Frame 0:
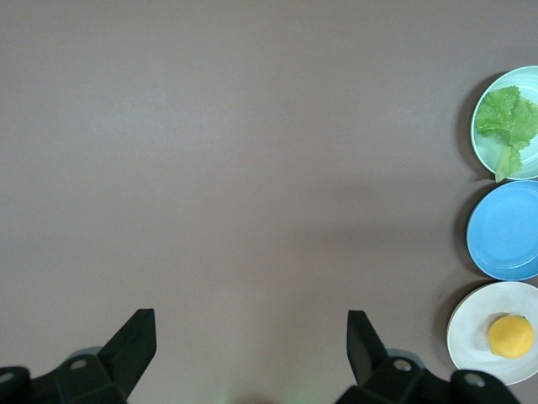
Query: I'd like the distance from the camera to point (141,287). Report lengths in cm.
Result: 65 cm.
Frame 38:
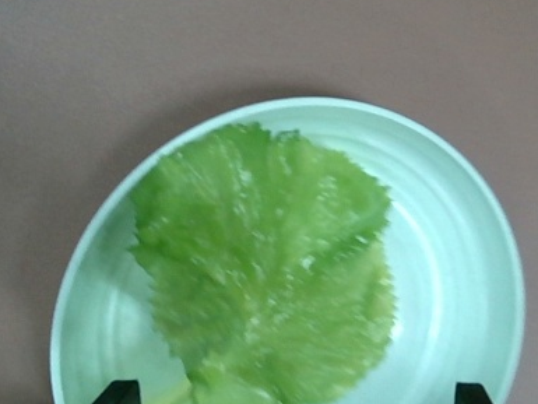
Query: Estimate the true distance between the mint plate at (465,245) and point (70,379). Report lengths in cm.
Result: 17 cm.
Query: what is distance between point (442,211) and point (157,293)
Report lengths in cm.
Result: 13 cm.
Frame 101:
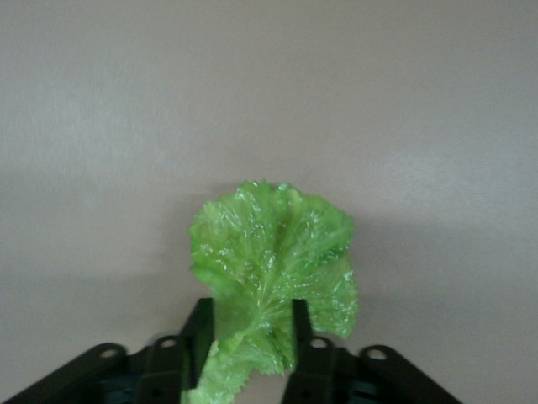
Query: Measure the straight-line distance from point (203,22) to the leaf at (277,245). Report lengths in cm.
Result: 15 cm.
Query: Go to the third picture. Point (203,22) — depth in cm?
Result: 21 cm.
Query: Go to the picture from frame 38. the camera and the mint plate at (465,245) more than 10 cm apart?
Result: Yes.
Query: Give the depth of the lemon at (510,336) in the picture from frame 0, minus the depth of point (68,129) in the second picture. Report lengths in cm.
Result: 40 cm.
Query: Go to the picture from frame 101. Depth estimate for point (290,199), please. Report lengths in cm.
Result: 20 cm.
